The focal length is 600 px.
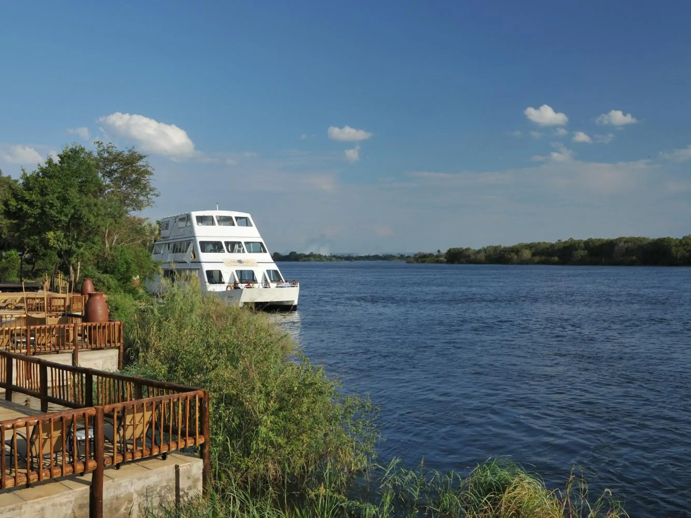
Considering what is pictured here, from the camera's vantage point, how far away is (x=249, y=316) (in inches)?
751

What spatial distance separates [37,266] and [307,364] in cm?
3534

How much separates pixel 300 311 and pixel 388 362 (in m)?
18.3

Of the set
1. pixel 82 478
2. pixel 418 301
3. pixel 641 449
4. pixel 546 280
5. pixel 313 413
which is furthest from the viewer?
pixel 546 280

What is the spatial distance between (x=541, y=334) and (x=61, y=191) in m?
23.2

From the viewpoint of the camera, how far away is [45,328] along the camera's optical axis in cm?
1361

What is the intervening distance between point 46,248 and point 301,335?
1350 cm

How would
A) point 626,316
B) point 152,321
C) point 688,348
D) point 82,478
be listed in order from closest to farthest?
point 82,478 → point 152,321 → point 688,348 → point 626,316

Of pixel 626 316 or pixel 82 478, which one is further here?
pixel 626 316

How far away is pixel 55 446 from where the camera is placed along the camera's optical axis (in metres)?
6.57

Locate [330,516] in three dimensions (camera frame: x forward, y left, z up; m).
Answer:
(7.49, 0.19, -3.20)

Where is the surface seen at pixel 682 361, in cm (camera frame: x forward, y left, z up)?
(2028, -1123, -341)

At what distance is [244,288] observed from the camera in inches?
1269

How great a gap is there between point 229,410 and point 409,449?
404 cm

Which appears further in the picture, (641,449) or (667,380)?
(667,380)

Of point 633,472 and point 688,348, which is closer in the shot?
point 633,472

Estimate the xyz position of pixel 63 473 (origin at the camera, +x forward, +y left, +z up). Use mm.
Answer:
(6076, 2866, -2183)

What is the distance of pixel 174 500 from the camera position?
682 cm

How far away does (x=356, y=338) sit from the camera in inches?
1024

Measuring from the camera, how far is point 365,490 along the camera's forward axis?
29.4ft

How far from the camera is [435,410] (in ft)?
46.0

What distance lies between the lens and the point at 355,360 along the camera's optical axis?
2070cm

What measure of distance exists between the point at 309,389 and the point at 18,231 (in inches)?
1040
